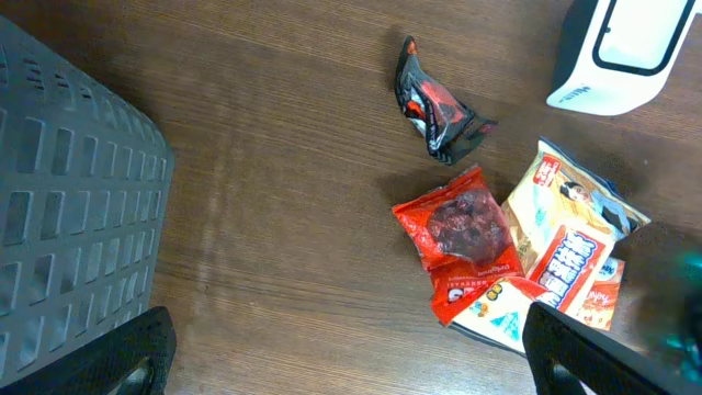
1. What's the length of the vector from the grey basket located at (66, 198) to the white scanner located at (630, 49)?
0.470m
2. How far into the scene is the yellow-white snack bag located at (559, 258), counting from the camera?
0.346m
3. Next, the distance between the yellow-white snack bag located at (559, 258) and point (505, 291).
0.062m
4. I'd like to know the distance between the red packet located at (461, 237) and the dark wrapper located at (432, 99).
0.144m
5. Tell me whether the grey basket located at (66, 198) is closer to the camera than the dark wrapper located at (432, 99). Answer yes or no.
Yes
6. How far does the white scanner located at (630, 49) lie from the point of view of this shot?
0.333m
